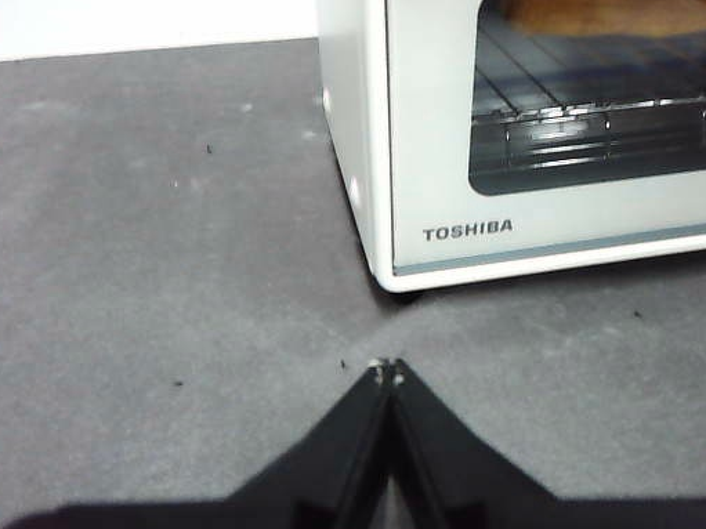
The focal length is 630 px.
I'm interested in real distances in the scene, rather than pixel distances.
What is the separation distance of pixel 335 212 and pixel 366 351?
123mm

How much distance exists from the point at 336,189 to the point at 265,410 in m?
0.18

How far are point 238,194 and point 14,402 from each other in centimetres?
18.4

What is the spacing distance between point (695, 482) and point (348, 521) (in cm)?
19.7

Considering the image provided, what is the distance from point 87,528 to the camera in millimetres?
56

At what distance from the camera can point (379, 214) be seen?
26.2 centimetres

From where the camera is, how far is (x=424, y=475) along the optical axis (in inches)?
3.31

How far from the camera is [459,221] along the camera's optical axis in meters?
0.27

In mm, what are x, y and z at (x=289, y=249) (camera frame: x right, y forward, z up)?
(-36, 358, 9)

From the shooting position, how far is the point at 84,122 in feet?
1.70

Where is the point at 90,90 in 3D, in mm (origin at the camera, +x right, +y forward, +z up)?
(-234, 575, 156)

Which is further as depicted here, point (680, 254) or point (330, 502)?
point (680, 254)

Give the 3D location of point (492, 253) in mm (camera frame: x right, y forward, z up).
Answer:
(64, 283, 5)

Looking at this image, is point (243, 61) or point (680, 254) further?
point (243, 61)

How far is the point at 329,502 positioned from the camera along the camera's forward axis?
7.8 centimetres

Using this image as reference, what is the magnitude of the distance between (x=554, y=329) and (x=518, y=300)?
0.03 meters

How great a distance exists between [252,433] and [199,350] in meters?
0.06

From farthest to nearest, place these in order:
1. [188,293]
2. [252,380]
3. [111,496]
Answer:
[188,293] → [252,380] → [111,496]

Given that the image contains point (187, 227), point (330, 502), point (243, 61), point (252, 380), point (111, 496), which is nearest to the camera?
point (330, 502)

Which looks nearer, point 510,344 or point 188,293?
point 510,344

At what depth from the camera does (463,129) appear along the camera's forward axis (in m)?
0.24

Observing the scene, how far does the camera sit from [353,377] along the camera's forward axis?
27.7 cm

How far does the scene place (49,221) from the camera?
0.39m
